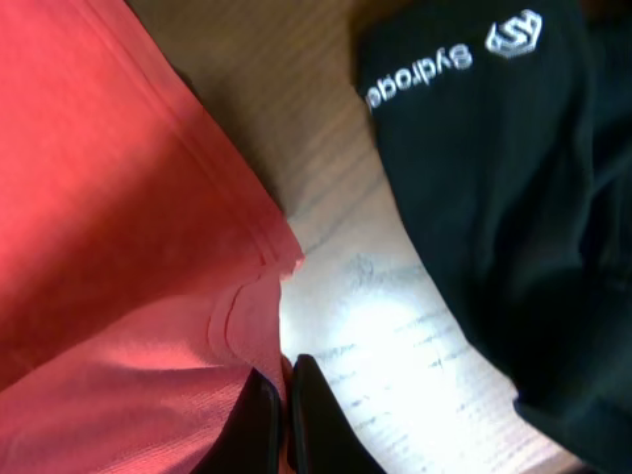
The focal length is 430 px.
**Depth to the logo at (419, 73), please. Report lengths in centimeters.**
17.9

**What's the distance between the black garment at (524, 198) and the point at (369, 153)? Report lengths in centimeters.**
7.0

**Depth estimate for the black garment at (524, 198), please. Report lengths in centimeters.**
19.1

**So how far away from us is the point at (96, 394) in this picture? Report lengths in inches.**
8.1

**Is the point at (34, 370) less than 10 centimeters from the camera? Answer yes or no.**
no

